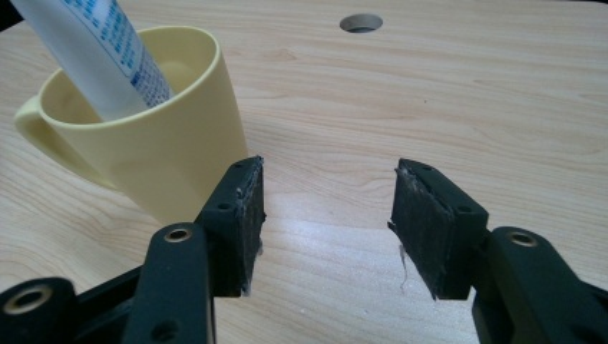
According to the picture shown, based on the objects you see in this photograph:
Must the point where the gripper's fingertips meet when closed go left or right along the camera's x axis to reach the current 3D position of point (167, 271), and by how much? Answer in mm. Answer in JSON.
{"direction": "left", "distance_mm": 34}

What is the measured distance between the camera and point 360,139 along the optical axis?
240 mm

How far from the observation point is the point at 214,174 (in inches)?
6.59

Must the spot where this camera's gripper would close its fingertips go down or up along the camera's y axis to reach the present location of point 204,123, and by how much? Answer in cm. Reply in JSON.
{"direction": "up", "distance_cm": 2.9}

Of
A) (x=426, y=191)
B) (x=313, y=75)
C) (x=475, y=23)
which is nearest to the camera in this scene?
(x=426, y=191)

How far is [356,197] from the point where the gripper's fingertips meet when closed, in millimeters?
98

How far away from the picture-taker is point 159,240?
6.6 centimetres

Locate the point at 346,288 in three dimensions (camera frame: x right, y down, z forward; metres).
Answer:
(0.023, 0.064, 0.169)

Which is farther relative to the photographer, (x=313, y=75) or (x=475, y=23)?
(x=475, y=23)

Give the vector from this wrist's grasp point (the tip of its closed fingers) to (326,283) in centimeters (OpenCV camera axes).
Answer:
(0.4, 5.5, 6.0)

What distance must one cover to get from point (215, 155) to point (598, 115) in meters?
0.27

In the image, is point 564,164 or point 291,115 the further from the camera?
point 291,115

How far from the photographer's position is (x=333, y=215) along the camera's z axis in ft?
0.65

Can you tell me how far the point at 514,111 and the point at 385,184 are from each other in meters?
0.12

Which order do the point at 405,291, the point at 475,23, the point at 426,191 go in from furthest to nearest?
the point at 475,23 > the point at 405,291 > the point at 426,191

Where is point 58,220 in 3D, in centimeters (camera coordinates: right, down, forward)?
(-17.9, 3.5, 22.5)

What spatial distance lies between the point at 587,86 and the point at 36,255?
427mm

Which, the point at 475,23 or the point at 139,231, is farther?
the point at 475,23

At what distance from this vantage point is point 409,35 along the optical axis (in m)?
0.33

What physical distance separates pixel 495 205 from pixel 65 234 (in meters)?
0.29

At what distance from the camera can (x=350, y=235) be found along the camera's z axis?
0.621 ft

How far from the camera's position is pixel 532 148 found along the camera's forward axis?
215 millimetres

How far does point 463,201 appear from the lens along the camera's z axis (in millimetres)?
76

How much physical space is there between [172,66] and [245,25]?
0.24 metres

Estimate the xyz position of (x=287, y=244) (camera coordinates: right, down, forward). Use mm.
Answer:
(-10, 44, 191)

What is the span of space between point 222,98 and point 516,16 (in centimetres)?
34.6

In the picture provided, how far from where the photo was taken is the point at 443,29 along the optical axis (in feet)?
1.09
